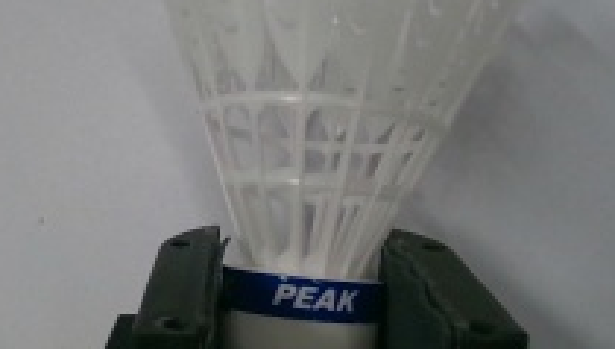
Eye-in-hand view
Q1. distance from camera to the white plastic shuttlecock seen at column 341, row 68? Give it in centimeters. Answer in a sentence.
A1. The white plastic shuttlecock seen at column 341, row 68 appears at a camera distance of 7.3 centimeters.

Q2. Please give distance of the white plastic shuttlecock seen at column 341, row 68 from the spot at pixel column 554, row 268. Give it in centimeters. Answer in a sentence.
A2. A string stretched from the white plastic shuttlecock seen at column 341, row 68 to the spot at pixel column 554, row 268 would measure 5.9 centimeters.

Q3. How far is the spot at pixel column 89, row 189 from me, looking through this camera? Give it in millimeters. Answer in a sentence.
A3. The camera is separated from the spot at pixel column 89, row 189 by 137 millimeters.

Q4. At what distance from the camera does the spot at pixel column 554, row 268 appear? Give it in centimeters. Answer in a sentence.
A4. The range from the camera to the spot at pixel column 554, row 268 is 11.0 centimeters.

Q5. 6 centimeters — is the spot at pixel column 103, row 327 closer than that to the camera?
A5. No.

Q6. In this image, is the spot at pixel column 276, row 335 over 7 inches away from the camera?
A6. No.

